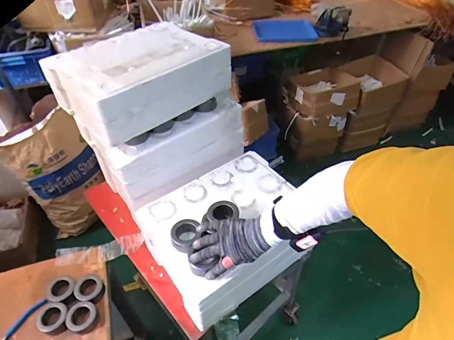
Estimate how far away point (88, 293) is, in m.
0.793
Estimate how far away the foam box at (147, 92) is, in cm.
80.8
